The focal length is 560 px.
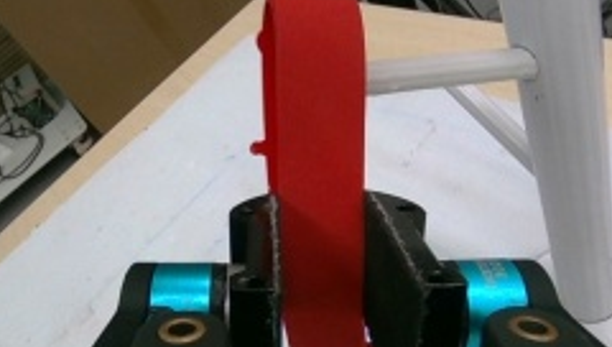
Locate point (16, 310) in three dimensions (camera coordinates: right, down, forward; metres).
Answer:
(-0.219, 0.103, 0.396)

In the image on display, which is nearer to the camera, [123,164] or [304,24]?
[304,24]

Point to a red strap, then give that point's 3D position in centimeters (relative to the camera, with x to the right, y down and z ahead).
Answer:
[312, 131], at (0.1, -0.7, 9.6)

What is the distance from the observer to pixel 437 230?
0.284m

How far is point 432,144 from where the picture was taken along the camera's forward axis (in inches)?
12.89

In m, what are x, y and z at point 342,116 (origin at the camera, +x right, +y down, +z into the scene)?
(0.006, -0.010, 0.096)

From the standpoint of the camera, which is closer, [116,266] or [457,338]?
[457,338]

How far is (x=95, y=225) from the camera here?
42.6cm

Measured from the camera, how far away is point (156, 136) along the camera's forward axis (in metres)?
0.475

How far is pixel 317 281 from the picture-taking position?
0.103m

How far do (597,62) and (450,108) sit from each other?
0.671 feet

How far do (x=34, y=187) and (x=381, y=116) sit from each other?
1703 millimetres

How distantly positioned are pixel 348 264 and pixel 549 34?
2.83 inches

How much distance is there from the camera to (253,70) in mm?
478

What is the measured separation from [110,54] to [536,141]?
5.659 ft

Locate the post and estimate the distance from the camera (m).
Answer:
(557, 108), 0.143 m

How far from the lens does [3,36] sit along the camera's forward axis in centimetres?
208.2

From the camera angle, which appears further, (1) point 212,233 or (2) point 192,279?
(1) point 212,233

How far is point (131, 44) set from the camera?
1.727 meters
